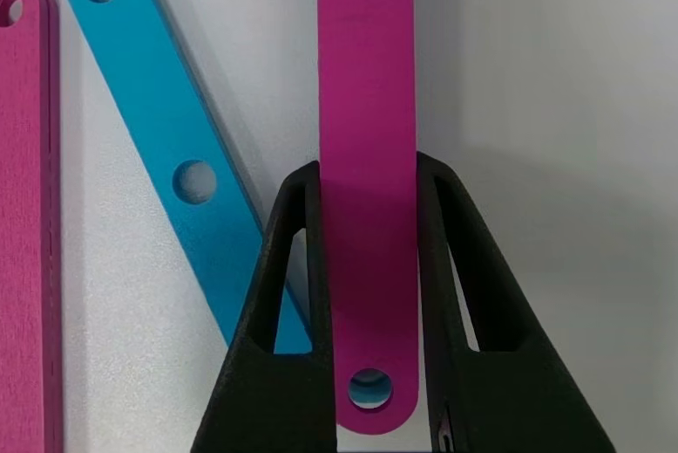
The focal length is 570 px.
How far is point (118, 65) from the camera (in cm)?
12.9
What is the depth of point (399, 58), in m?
0.112
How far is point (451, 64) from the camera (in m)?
0.129
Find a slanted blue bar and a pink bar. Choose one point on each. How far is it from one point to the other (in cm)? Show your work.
Slanted blue bar: at (160, 135), depth ~ 12.8 cm
Pink bar: at (363, 57), depth ~ 11.3 cm
Gap in the image plane ~ 4.7 cm
Depth gap = 12.8 - 11.3 = 1.5 cm
Straight-line distance = sqrt(gap in the image plane**2 + depth gap**2) = sqrt(4.7**2 + 1.5**2) = 4.9 cm
